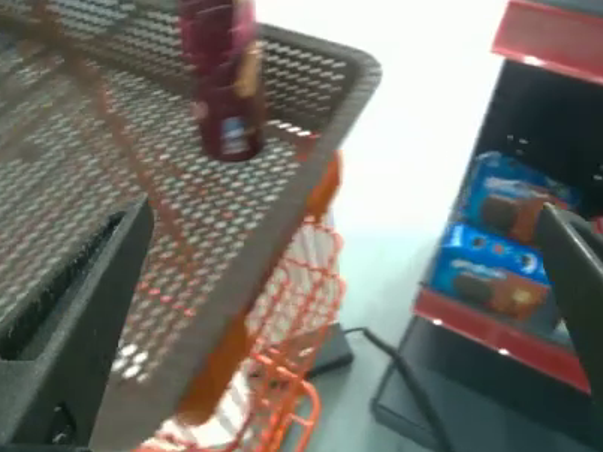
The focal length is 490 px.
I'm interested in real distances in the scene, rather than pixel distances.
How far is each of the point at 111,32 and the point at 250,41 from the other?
0.211 metres

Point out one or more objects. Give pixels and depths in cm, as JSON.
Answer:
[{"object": "can", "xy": [217, 60], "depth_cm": 35.3}]

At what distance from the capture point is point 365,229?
4.545 ft

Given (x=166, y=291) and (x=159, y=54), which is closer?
(x=166, y=291)

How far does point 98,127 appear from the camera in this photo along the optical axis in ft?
1.532

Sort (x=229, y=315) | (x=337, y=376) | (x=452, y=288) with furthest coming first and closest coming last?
(x=337, y=376) → (x=452, y=288) → (x=229, y=315)

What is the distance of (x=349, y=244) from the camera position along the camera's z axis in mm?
1349

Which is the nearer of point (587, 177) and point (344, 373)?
point (587, 177)

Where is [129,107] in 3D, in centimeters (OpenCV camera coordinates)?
(-16.6, -11.4, 48.3)

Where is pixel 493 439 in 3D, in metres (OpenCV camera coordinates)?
(0.372, 0.414, 0.942)

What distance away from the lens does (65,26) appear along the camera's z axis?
20.23 inches

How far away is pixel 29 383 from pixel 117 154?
404mm

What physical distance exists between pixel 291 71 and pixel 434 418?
0.782 metres

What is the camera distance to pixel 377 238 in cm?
136.9

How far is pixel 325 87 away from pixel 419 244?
0.981m

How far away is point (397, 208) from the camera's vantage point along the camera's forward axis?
1.418 meters

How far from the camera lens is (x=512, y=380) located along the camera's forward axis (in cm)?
100.9

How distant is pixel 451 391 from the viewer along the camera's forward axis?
998mm
